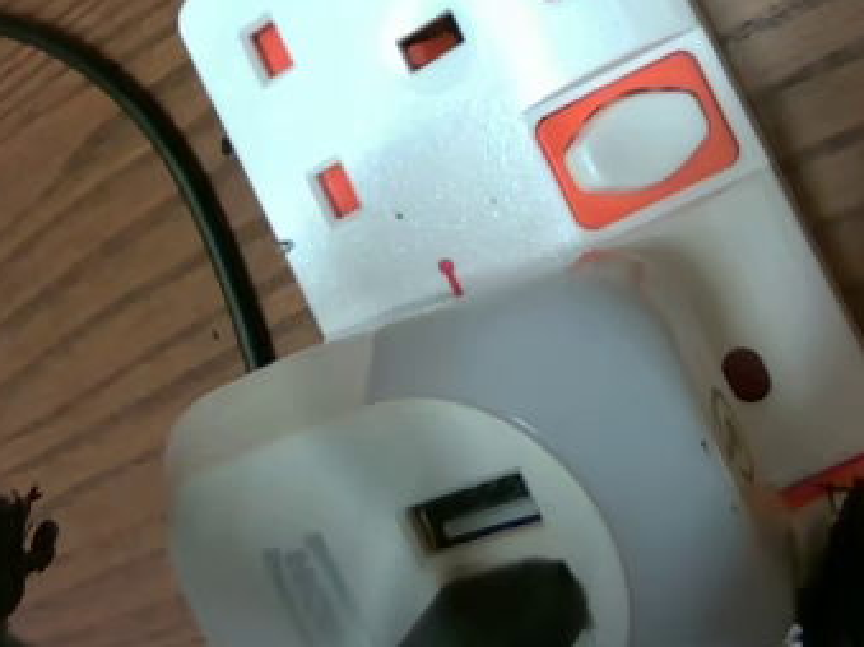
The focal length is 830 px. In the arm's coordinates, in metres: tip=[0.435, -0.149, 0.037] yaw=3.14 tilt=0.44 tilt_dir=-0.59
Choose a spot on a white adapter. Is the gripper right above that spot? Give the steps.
White adapter: pixel (462, 462)
Going straight down, the gripper lands at: (426, 531)
Offset right in the image ≈ 0.008 m
Offset up in the image ≈ 0.016 m
Image right, in the arm's axes = (cos(yaw), sin(yaw)) = (cos(3.14), sin(3.14)) = (-1.000, 0.002)
Image up, in the arm's axes = (-sin(yaw), cos(yaw)) = (-0.002, -1.000)
Move = offset right * image right + offset up * image up = 0.008 * (-1.000, 0.002) + 0.016 * (-0.002, -1.000) = (-0.008, -0.016) m
New position = tip + move = (0.435, -0.149) + (-0.008, -0.016) = (0.427, -0.165) m
Length of the move = sqrt((-0.008)^2 + (-0.016)^2) = 0.018 m
Lined up (within 0.02 m)? 0.018 < 0.02, so yes
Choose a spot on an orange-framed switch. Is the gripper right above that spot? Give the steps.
Orange-framed switch: pixel (633, 138)
Going straight down, the gripper lands at: (426, 531)
Offset right in the image ≈ 0.017 m
Offset up in the image ≈ 0.043 m
Image right, in the arm's axes = (cos(yaw), sin(yaw)) = (cos(3.14), sin(3.14)) = (-1.000, 0.002)
Image up, in the arm's axes = (-sin(yaw), cos(yaw)) = (-0.002, -1.000)
Move = offset right * image right + offset up * image up = 0.017 * (-1.000, 0.002) + 0.043 * (-0.002, -1.000) = (-0.017, -0.043) m
New position = tip + move = (0.435, -0.149) + (-0.017, -0.043) = (0.418, -0.192) m
Length of the move = sqrt((-0.017)^2 + (-0.043)^2) = 0.046 m
Lined up (within 0.02 m)? 0.046 >= 0.02, so no
